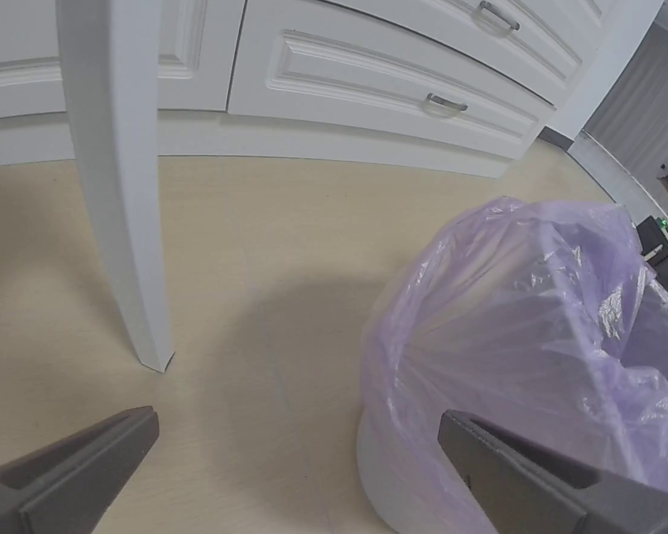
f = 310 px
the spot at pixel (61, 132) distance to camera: 12.2 in
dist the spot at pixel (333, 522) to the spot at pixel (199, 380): 6.9 in
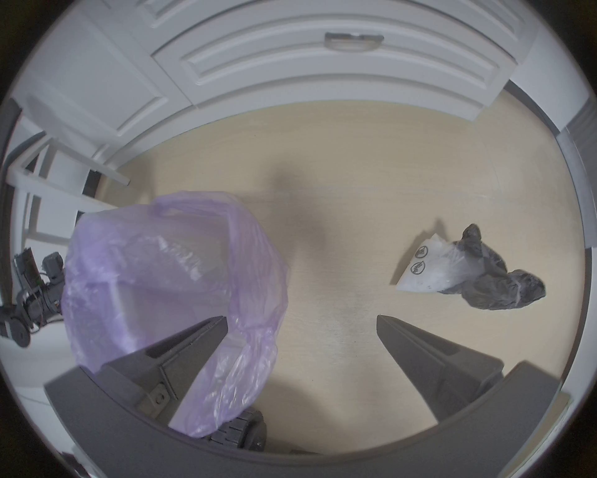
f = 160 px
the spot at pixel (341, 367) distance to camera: 9.4 in
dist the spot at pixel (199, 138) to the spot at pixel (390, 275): 23.3 in
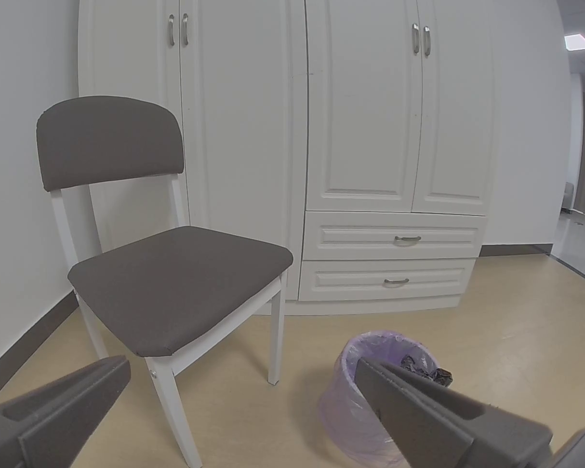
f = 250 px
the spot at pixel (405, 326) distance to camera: 38.8 in
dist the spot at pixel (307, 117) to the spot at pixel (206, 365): 33.8 in
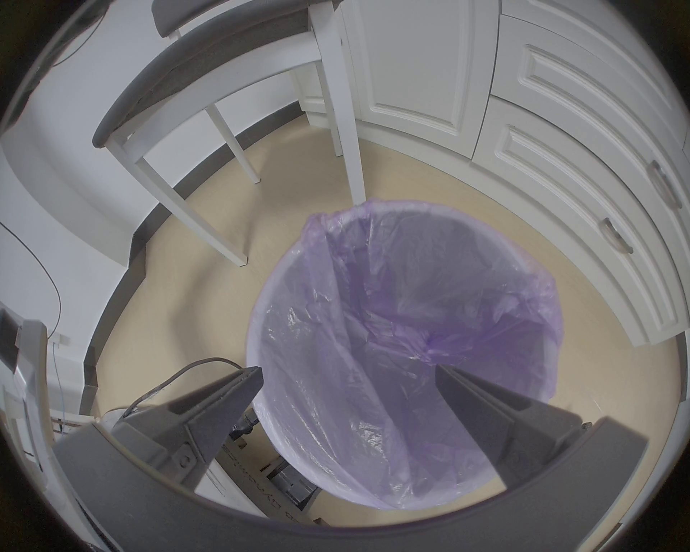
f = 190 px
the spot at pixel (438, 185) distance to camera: 18.4 in
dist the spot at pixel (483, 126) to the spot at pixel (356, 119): 17.4 in
